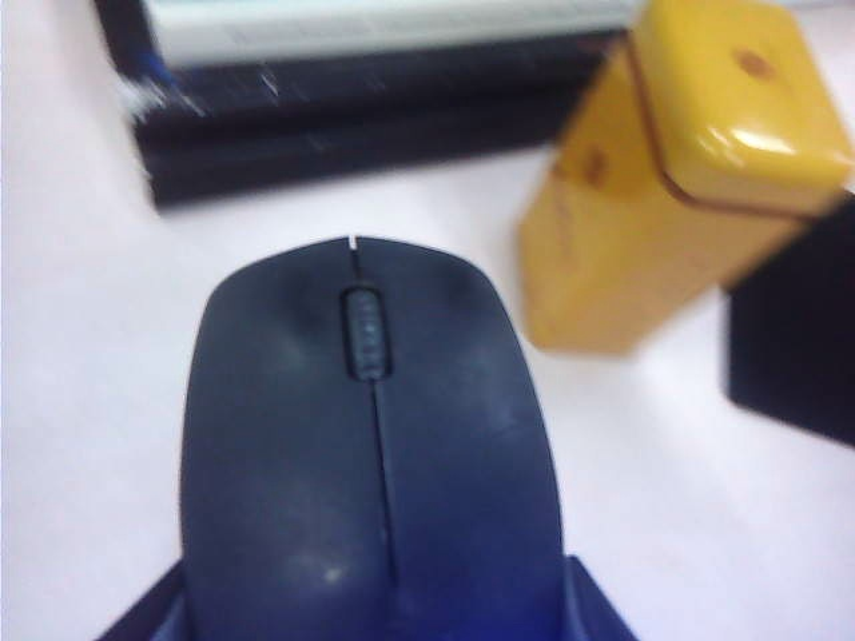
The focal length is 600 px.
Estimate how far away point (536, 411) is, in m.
0.105
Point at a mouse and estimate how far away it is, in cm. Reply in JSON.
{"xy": [369, 490], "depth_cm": 8.8}
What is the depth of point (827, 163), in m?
0.177
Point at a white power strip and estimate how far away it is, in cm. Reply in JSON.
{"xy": [197, 32], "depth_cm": 24.0}
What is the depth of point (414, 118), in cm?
29.2
